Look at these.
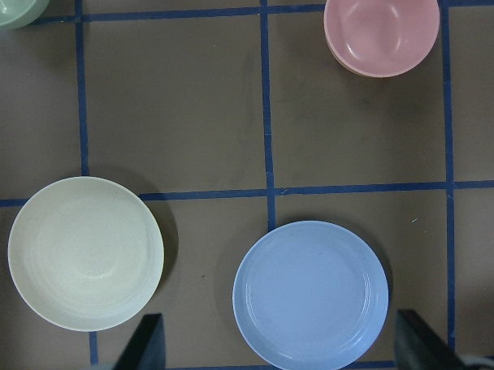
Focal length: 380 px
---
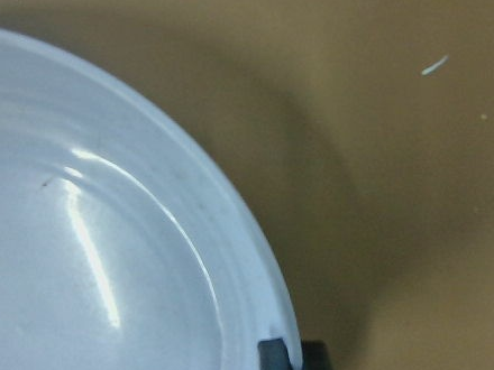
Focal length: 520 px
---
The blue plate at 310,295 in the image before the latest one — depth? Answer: About 50.6 cm from the camera.
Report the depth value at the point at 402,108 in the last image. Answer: I'd estimate 15.6 cm.
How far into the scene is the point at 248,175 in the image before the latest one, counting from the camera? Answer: 50.4 cm, roughly.
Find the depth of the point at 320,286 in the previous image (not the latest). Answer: The depth is 50.5 cm.
